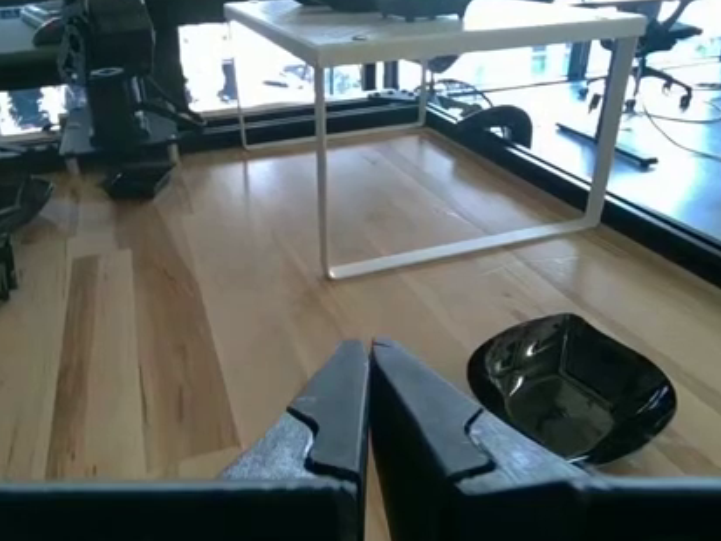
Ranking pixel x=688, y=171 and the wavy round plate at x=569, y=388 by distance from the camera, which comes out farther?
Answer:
Pixel x=688, y=171, it's more distant.
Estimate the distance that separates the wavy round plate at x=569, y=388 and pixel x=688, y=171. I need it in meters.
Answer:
Around 2.974 m, point to point.
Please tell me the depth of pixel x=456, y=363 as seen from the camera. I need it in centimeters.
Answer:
31.6 cm.
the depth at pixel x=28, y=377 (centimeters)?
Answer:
Depth: 30.1 cm.
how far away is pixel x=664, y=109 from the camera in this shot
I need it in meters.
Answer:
It's 3.722 m away.
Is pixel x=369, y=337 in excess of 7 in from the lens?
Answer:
yes
